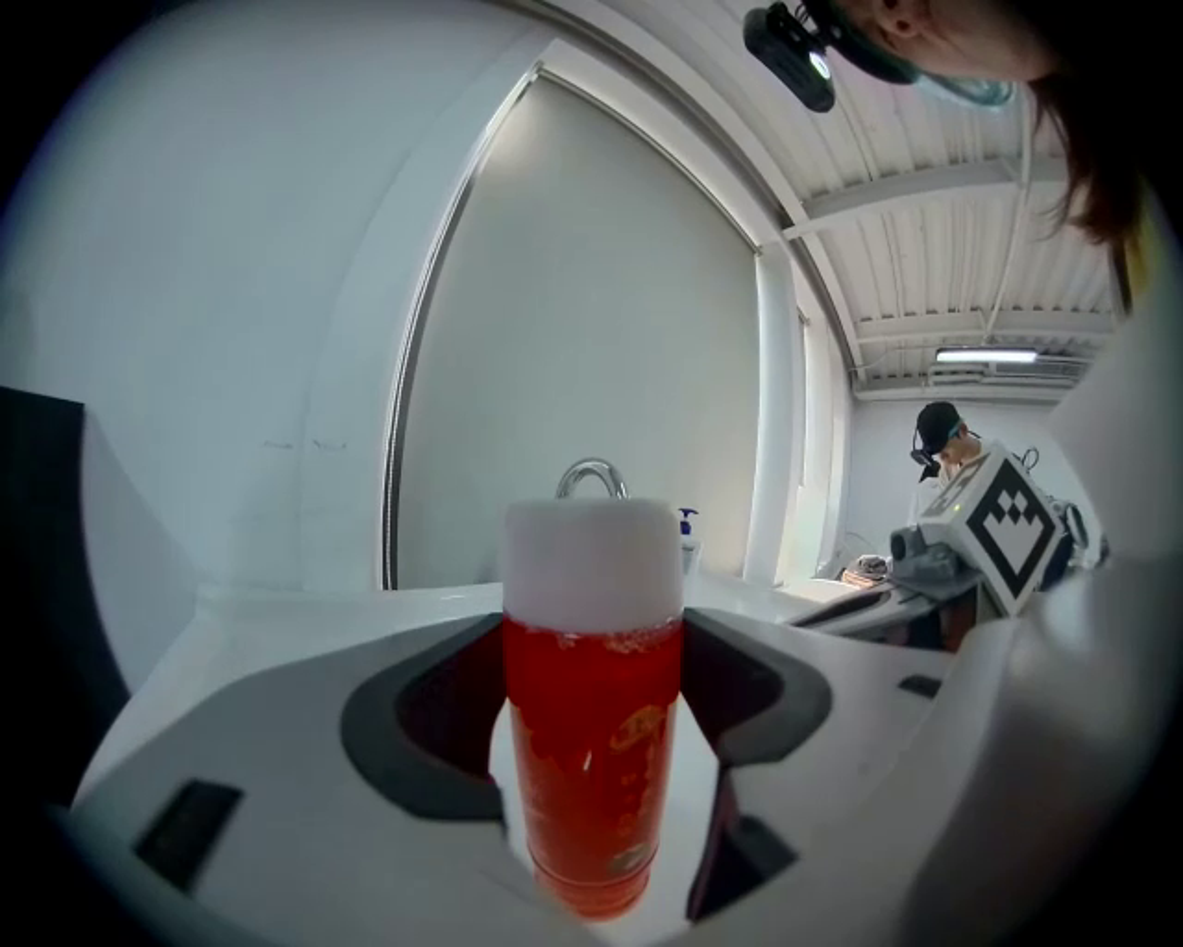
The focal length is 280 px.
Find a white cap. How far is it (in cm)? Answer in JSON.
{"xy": [585, 566], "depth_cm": 8.1}
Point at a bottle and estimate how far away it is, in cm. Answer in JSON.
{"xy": [692, 548], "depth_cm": 56.1}
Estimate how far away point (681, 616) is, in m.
0.09
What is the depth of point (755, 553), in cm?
134.1
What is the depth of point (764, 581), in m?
1.29
